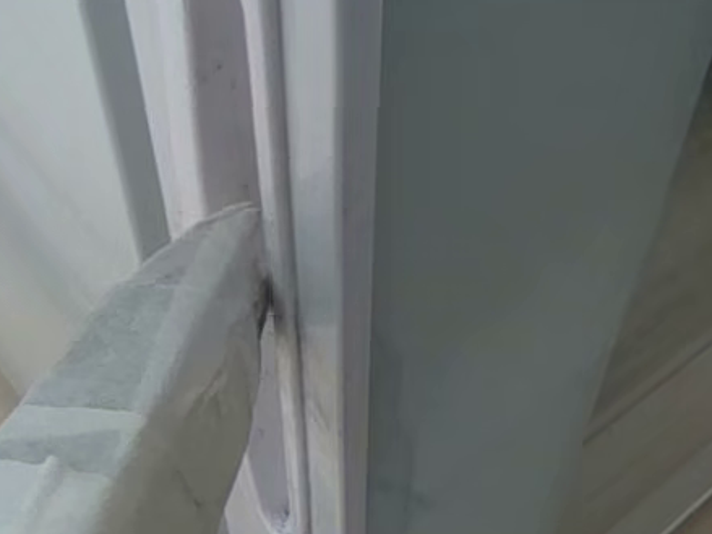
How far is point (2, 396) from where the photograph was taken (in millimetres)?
422

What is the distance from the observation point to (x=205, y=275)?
0.467 feet

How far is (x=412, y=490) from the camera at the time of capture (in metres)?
0.194

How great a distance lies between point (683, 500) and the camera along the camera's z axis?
0.369 m

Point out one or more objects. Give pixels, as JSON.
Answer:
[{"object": "recessed handle", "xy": [214, 65]}, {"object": "glass", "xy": [552, 18]}]

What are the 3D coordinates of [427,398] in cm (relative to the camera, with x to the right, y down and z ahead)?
(1.2, 2.2, 17.5)

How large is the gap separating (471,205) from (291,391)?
0.044 metres

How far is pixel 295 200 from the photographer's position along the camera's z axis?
13.6cm

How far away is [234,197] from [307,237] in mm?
24

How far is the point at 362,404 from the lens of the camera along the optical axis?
16.4 centimetres

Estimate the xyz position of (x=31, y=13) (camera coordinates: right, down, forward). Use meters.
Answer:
(-0.049, -0.039, 0.180)

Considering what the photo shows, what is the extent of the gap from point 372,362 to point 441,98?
0.046 m

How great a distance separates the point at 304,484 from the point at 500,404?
0.038 meters

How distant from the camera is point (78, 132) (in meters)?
0.188

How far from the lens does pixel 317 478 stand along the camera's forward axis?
0.594 feet
